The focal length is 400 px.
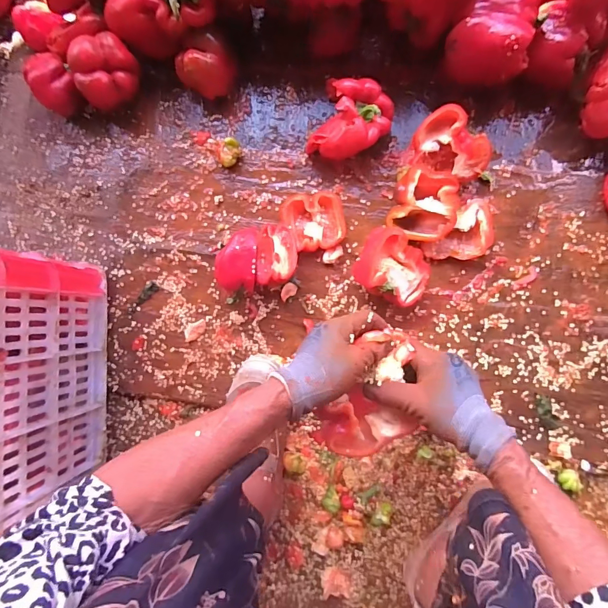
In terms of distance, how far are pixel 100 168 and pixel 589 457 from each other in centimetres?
82.8

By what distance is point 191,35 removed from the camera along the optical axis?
1.812ft

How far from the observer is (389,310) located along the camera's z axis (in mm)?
559

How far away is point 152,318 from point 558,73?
0.650m

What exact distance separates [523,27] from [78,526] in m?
0.656

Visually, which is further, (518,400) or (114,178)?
(114,178)

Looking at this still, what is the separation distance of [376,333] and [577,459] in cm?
36.4

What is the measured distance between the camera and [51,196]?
63.7 cm

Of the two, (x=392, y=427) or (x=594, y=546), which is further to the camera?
(x=392, y=427)

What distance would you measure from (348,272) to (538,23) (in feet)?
1.246

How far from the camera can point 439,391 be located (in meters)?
0.378

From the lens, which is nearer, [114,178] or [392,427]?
[392,427]

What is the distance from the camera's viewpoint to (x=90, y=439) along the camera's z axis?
566 mm

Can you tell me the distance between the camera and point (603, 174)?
544 mm

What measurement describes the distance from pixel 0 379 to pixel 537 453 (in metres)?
0.662

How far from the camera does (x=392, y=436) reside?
0.418m

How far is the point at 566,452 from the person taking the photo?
52.9cm

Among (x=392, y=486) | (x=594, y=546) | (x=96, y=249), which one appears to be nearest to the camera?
(x=594, y=546)

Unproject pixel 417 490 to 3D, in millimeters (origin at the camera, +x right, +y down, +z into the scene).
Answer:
(160, 264, 560)

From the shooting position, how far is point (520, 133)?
558 millimetres

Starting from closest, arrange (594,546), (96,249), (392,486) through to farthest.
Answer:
(594,546) → (392,486) → (96,249)

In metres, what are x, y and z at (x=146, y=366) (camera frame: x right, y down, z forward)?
(-0.237, 0.094, 0.594)

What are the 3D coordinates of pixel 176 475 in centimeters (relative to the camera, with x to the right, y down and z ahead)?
(-10.2, 13.7, 31.7)
